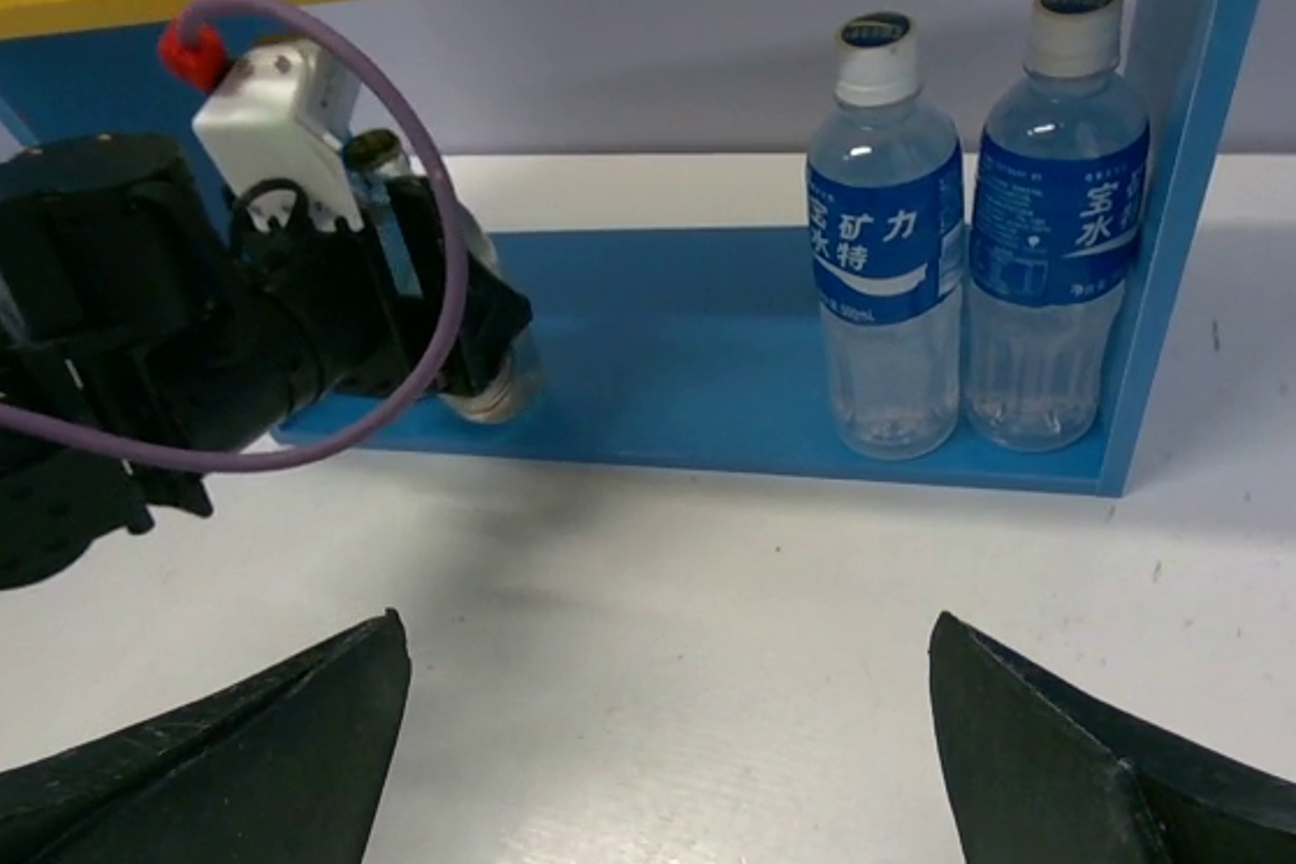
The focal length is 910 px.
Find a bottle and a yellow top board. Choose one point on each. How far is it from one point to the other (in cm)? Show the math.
Bottle: pixel (1060, 177), depth ≈ 33.3 cm
Yellow top board: pixel (86, 12), depth ≈ 35.8 cm
Gap across the image ≈ 38.4 cm
Depth gap = 35.8 - 33.3 = 2.5 cm
Distance = √(gap across the image² + depth gap²) = √(38.4² + 2.5²) = 38.5 cm
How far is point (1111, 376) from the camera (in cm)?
40.5
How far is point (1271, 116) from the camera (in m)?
0.554
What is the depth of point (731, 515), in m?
0.485
